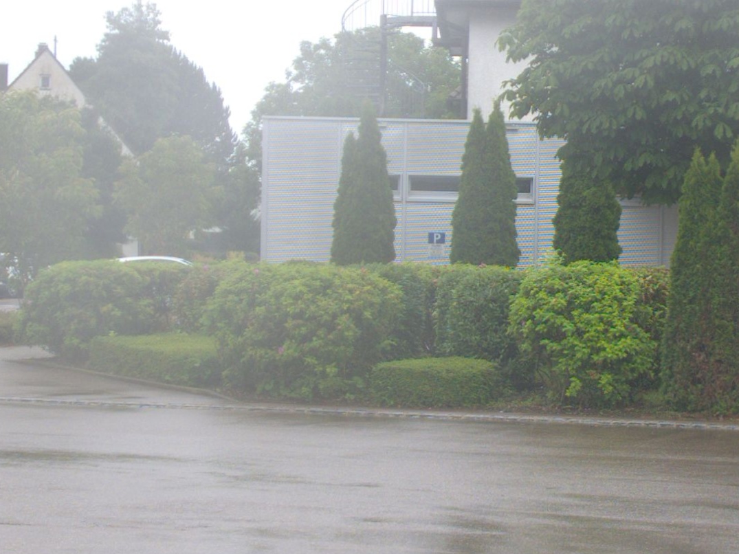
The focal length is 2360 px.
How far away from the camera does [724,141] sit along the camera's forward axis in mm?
30762

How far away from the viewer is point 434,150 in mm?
42756

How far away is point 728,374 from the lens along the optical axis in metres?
26.9

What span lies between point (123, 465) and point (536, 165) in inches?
951

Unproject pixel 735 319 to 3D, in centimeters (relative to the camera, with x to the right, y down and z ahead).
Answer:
(417, 49, 2674)

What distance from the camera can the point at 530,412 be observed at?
27.5 m

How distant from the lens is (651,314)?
89.6 feet

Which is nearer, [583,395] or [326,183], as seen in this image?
[583,395]

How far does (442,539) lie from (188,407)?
14.3 m

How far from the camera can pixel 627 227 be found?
3972 centimetres

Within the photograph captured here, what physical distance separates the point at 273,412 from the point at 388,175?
12962mm

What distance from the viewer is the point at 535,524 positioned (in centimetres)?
1502

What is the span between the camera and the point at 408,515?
605 inches

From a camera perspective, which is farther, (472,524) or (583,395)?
(583,395)

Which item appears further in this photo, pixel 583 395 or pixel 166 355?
pixel 166 355

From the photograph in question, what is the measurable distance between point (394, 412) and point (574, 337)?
2.43 m

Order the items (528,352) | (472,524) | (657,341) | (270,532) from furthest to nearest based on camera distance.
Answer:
1. (528,352)
2. (657,341)
3. (472,524)
4. (270,532)

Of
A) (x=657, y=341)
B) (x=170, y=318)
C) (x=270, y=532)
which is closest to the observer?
(x=270, y=532)

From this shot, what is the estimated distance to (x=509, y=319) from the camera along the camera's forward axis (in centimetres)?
2928

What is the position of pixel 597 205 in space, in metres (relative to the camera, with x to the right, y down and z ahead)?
(3.86, -1.21, 39.90)

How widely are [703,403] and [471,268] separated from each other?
344 inches

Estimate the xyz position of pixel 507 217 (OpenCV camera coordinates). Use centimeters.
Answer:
(235, -100, 3995)

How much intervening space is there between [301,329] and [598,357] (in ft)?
13.0
